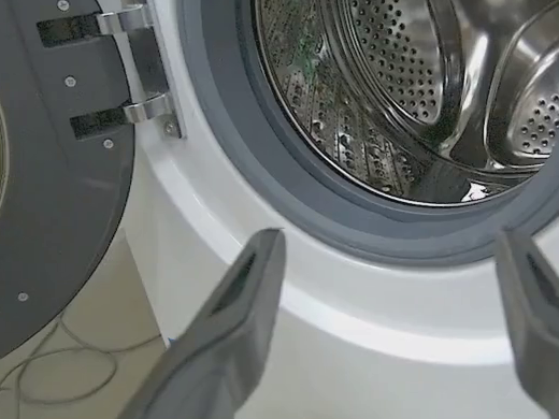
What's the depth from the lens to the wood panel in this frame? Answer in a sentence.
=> The camera can't see the wood panel from here.
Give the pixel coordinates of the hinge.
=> (143, 66)
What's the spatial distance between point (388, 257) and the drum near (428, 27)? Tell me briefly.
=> About 407 millimeters apart.
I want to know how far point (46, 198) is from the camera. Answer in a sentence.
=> That's 469 millimeters.
